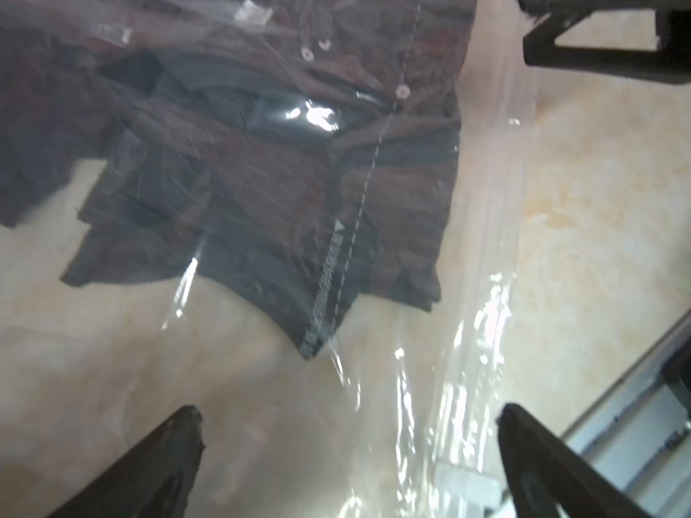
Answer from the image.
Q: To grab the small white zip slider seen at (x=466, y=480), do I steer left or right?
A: right
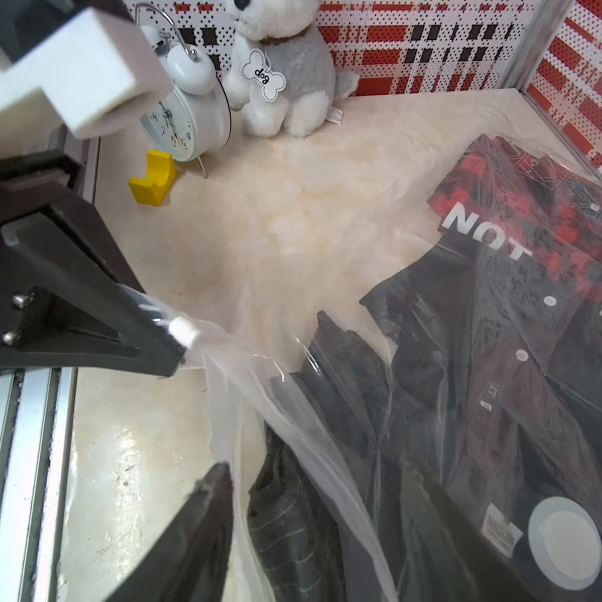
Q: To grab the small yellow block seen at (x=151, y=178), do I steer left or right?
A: left
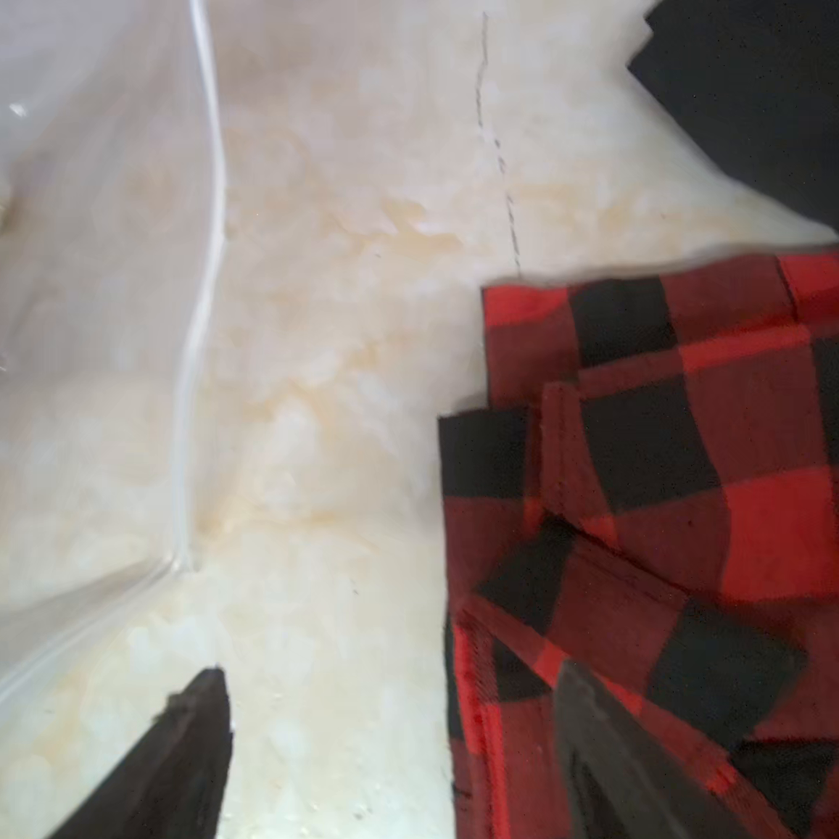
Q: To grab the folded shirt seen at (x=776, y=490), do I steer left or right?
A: right
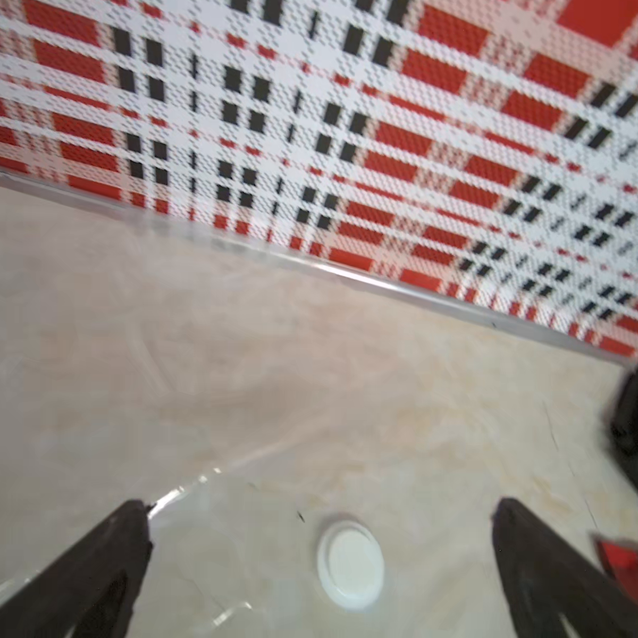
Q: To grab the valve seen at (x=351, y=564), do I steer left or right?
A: right
